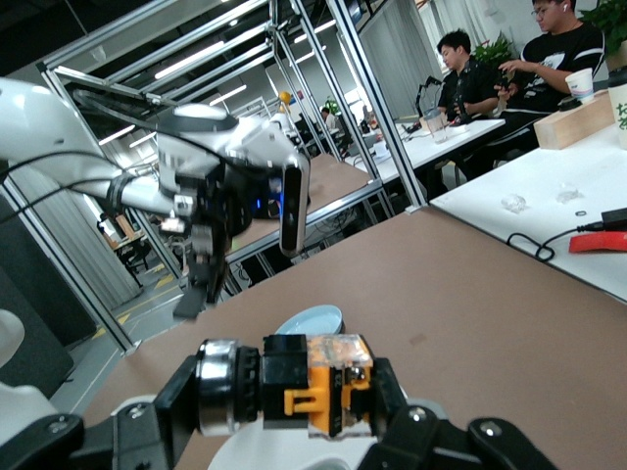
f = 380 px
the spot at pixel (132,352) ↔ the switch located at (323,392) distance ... 139.9 centimetres
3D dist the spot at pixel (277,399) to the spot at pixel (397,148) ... 119.3 centimetres
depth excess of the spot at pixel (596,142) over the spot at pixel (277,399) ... 98.0 centimetres
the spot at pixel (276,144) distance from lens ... 35.4 centimetres
